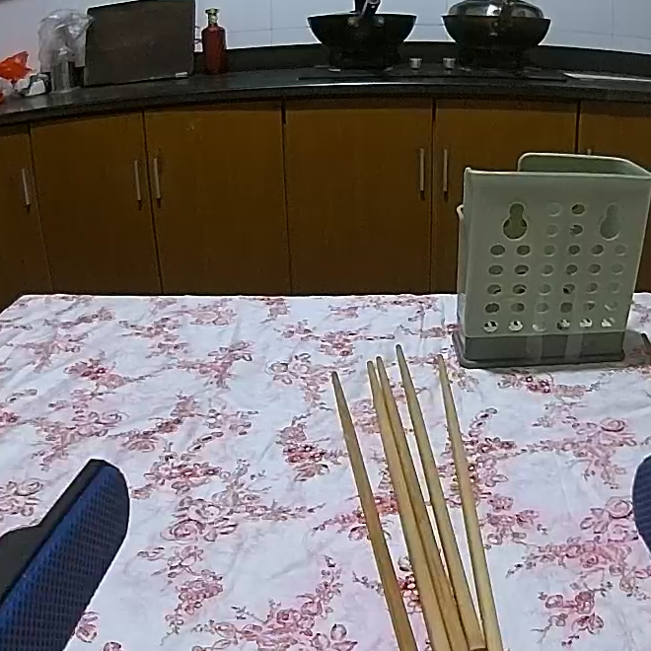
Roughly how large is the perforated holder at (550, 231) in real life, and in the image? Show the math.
Actual size: about 15.3 cm
Edges: (552, 363), (558, 154)
Apparent size = sqrt((558 - 552)^2 + (363 - 154)^2) = 209 px
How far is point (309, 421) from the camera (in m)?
0.367
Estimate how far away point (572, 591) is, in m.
0.238
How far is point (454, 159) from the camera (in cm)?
150.3
